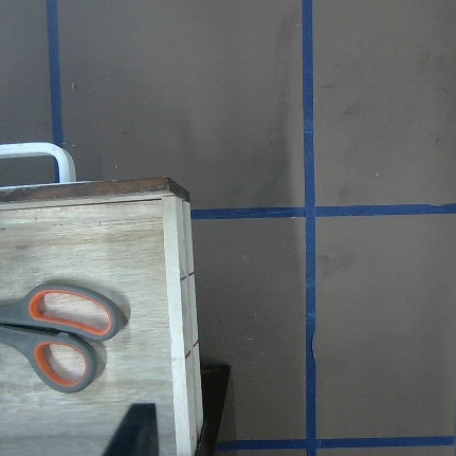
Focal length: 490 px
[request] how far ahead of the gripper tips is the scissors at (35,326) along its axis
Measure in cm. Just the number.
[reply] 20.3
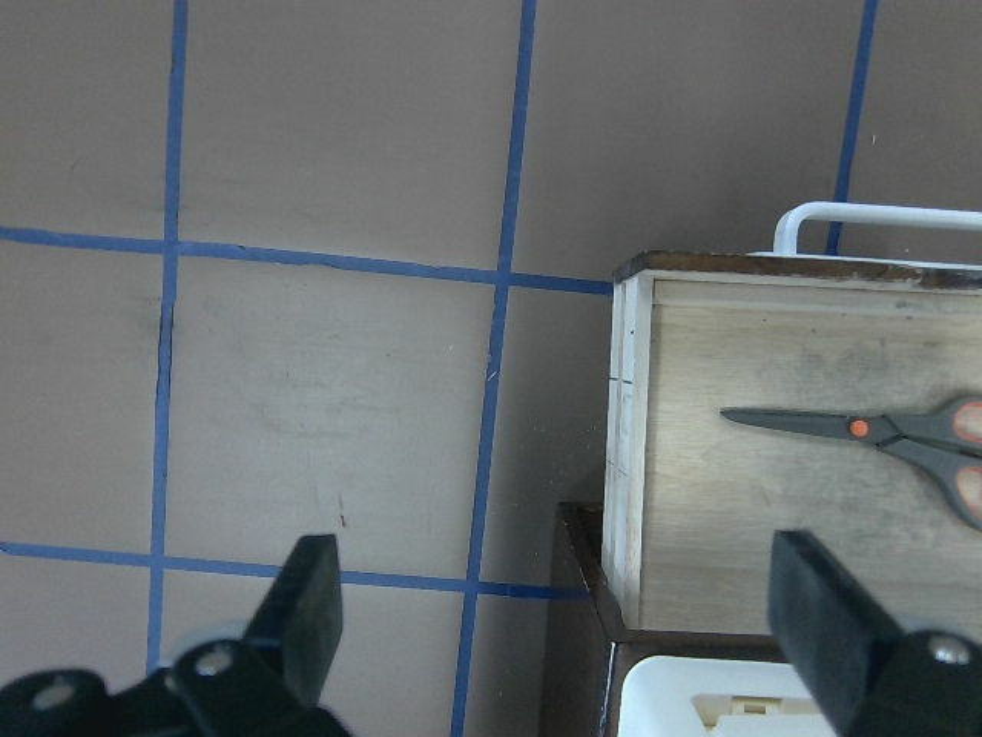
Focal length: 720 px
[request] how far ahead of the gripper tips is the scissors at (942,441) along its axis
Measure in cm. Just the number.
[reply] 25.7
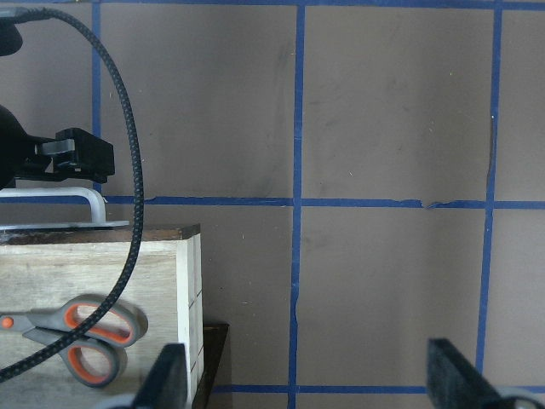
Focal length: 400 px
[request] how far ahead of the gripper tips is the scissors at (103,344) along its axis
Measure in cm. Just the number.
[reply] 19.6
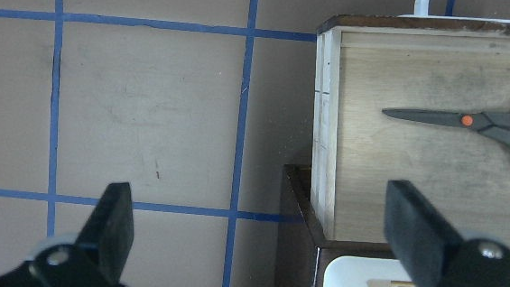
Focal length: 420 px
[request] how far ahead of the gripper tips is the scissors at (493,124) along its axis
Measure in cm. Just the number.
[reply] 24.6
